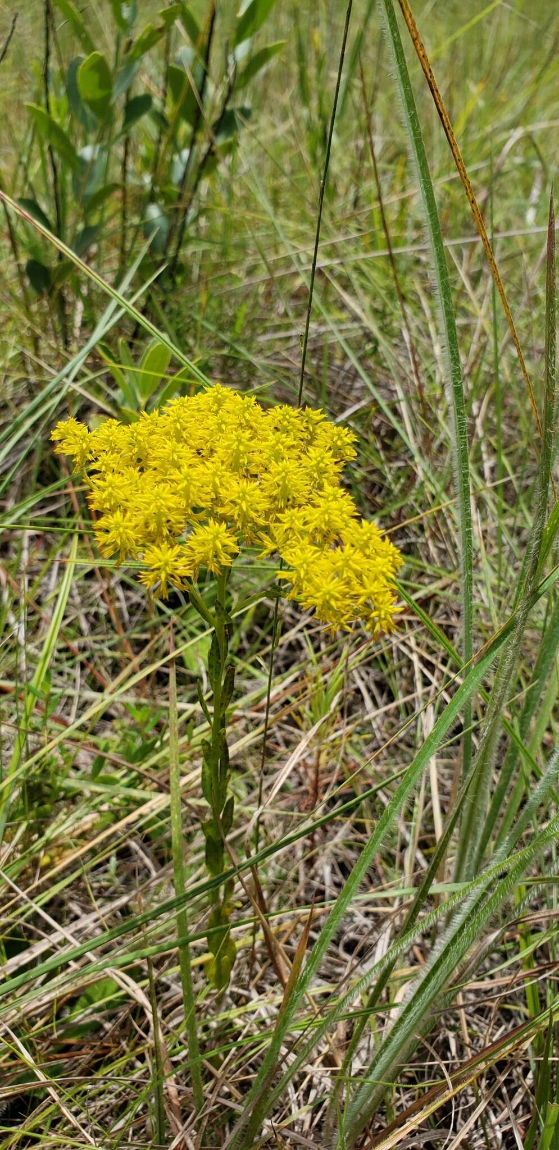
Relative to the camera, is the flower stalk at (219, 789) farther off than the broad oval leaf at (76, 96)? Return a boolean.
false

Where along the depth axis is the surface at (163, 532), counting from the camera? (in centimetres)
about 29.7 centimetres

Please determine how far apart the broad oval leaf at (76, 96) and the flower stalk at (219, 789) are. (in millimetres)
about 360 millimetres

